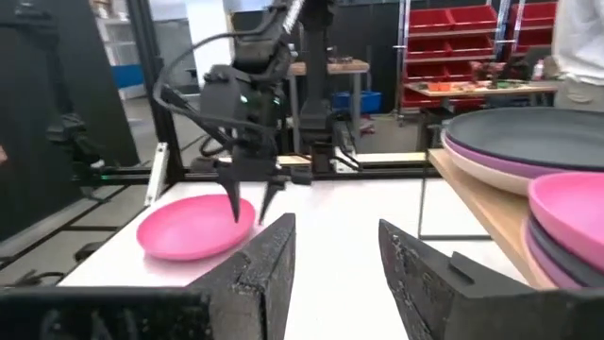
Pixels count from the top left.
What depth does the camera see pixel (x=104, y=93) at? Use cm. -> 275.2 centimeters.
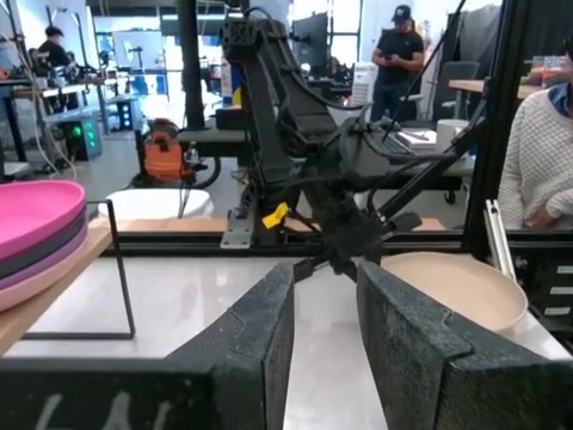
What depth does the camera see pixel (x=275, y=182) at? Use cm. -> 61.9 centimeters.
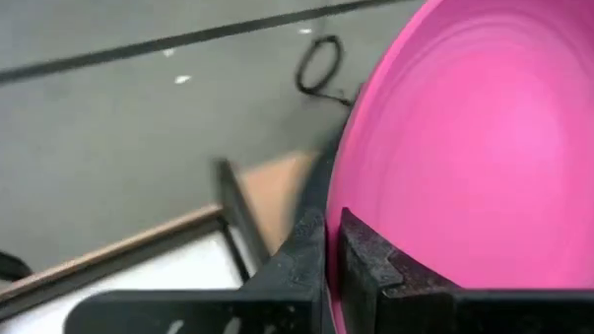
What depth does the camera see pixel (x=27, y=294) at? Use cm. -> 30.6 centimeters.
